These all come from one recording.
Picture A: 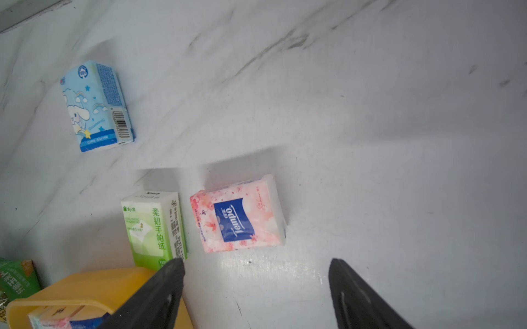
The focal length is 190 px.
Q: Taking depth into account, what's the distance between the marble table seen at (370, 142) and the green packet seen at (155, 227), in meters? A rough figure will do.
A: 0.20 m
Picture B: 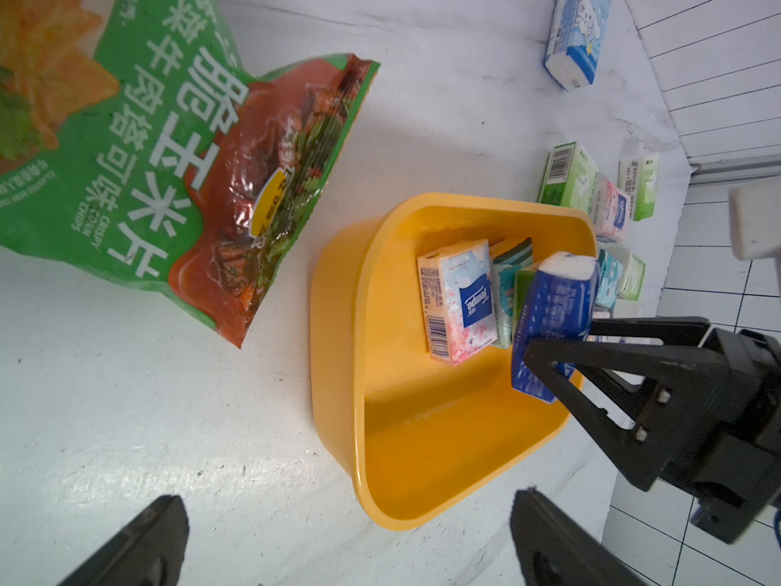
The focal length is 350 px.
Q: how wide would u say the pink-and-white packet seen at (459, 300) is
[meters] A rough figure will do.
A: 0.05 m
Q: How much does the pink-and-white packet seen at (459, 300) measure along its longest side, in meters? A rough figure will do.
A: 0.08 m
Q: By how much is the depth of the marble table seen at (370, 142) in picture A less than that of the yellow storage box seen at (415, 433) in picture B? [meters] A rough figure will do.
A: 0.12 m
